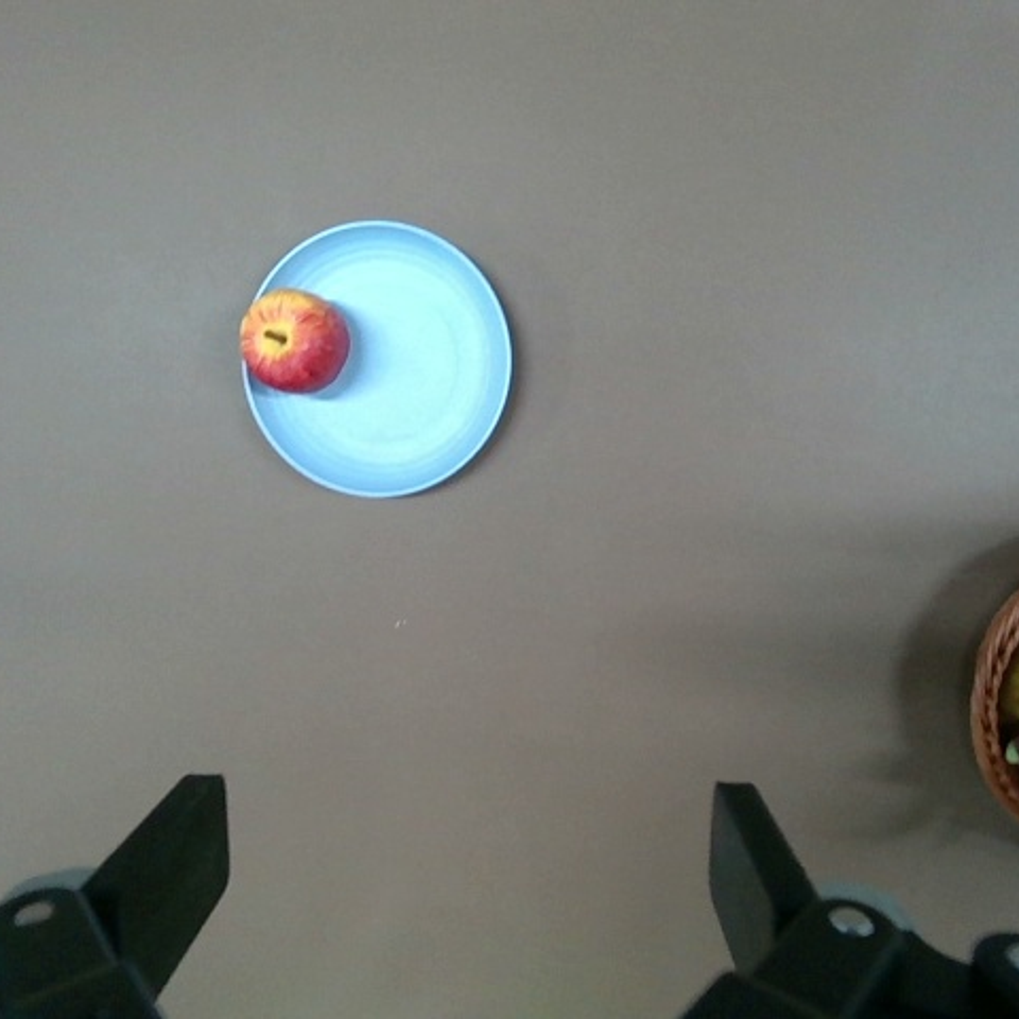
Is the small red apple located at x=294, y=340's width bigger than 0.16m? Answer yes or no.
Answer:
no
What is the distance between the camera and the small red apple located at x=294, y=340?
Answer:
The small red apple located at x=294, y=340 sits about 56.7cm away.
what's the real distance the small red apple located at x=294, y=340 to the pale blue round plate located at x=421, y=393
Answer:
Straight line: 10.2cm.
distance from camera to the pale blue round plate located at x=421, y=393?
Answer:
About 62.2cm from the camera.
